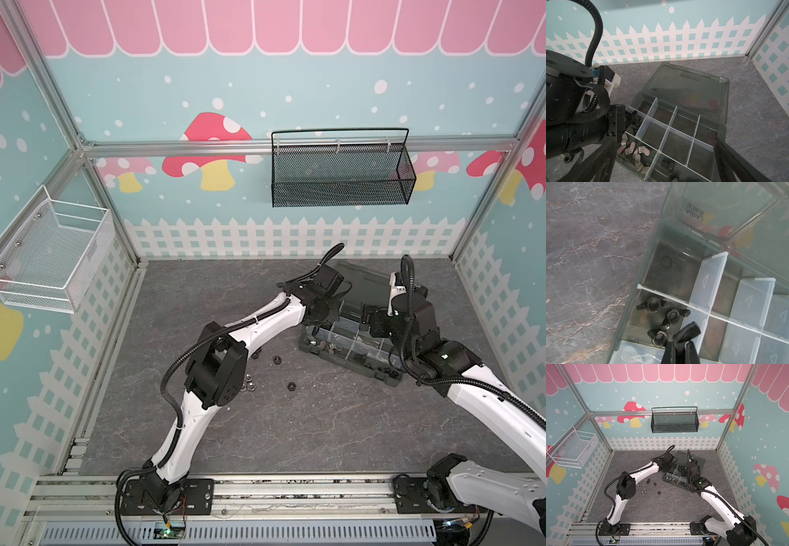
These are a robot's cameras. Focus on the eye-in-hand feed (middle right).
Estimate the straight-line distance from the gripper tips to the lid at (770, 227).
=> The lid at (770, 227) lies roughly 245 mm from the fingertips.
